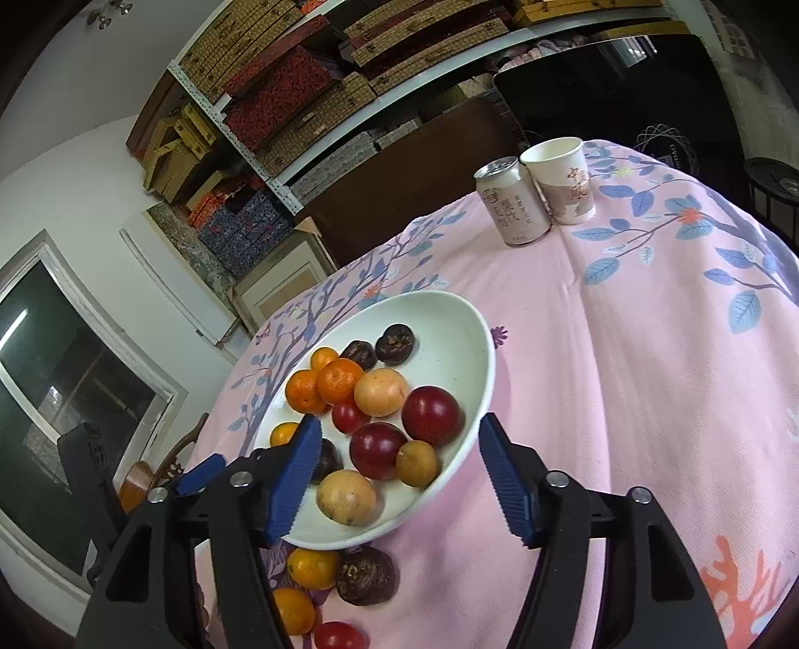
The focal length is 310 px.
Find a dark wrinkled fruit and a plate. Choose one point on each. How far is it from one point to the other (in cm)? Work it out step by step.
Dark wrinkled fruit: at (395, 345), depth ≈ 27.8 cm
Plate: at (453, 352), depth ≈ 24.9 cm
Offset across the image ≈ 4.8 cm
Depth offset = 27.8 - 24.9 = 2.9 cm
Total distance = √(offset across the image² + depth offset²) = √(4.8² + 2.9²) = 5.6 cm
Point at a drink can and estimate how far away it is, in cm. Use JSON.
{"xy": [506, 187], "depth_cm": 27.0}
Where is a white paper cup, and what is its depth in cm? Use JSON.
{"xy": [556, 163], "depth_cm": 23.0}
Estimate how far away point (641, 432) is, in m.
0.122
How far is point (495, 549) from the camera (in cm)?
13.3
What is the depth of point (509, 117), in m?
0.744
